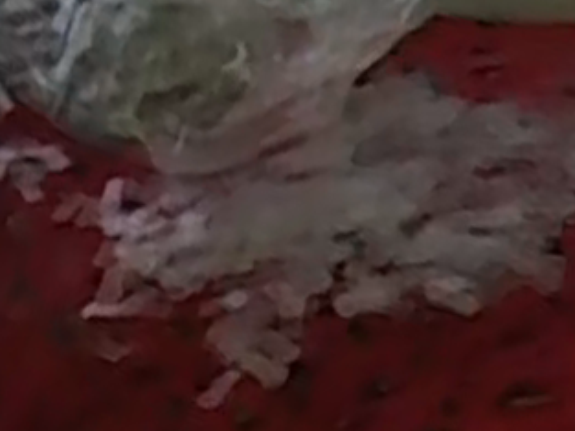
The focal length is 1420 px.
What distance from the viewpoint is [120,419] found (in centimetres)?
45.9

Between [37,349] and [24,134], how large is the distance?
12.8cm

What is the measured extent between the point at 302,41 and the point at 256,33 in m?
0.019

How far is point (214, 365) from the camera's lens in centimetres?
47.7

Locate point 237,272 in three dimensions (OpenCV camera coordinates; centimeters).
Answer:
(-1.7, 2.0, 50.4)

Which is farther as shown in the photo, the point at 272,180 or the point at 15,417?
the point at 272,180

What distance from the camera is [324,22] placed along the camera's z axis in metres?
0.530

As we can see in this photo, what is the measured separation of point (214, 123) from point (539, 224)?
0.137 metres

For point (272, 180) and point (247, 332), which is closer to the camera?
point (247, 332)

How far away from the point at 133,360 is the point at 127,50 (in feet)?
0.456

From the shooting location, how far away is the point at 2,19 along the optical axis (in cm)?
60.1

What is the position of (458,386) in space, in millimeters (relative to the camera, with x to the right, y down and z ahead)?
(54, 54, 447)

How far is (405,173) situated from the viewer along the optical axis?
53.5 cm

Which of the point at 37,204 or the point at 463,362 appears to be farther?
the point at 37,204

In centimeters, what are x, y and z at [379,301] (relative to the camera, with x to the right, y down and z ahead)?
(3.1, 2.9, 48.2)

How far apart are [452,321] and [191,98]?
15.0 centimetres

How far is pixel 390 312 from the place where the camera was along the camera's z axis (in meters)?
0.479

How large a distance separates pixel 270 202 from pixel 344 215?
1.15 inches

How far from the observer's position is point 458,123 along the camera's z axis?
0.548 meters

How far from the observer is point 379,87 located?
1.870 feet

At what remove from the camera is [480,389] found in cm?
44.5
